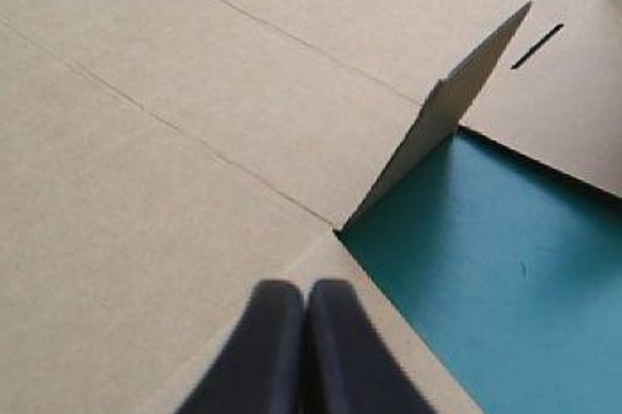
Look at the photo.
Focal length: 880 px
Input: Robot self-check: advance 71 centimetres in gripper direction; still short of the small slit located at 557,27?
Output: No
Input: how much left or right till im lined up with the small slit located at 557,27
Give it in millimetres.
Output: 145 right
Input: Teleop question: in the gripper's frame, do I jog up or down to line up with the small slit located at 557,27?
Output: down
